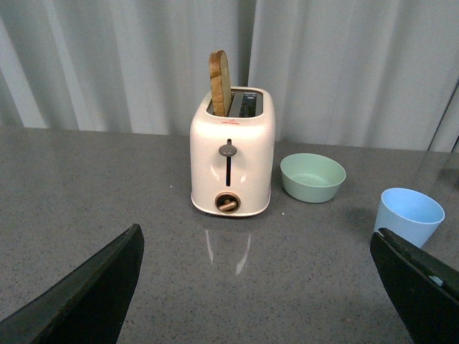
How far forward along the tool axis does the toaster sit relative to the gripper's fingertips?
Approximately 27.2 cm.

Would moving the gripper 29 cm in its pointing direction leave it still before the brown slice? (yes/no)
Yes.

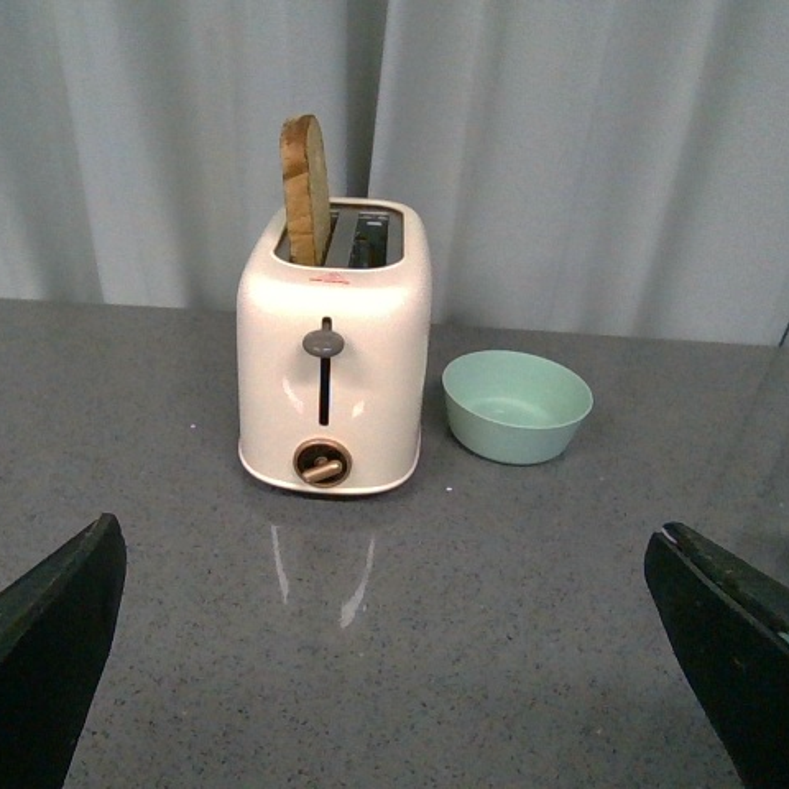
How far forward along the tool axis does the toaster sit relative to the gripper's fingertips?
Approximately 27.6 cm.

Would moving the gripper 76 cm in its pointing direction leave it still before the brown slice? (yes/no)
No.

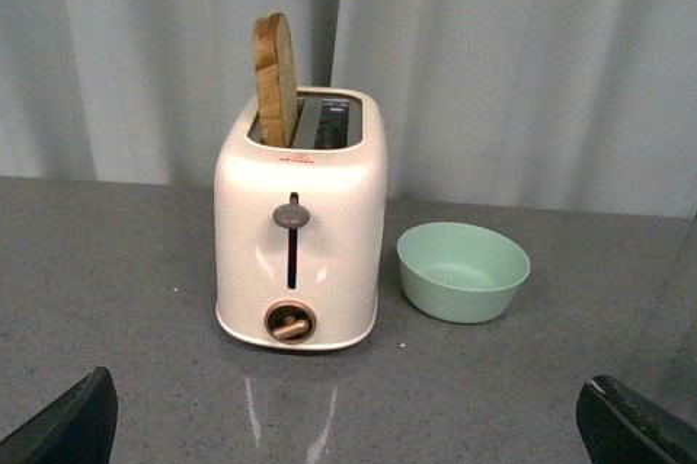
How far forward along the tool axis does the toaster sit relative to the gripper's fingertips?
Approximately 27.2 cm.

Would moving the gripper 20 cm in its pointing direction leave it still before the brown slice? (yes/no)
Yes.

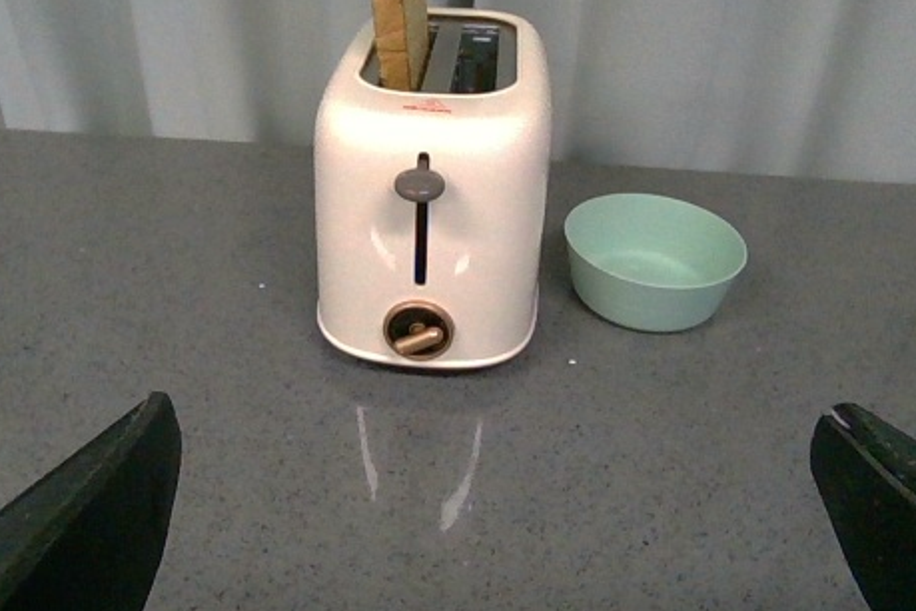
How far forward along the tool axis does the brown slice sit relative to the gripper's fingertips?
Approximately 36.8 cm.

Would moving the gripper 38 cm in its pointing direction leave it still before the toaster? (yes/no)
No.

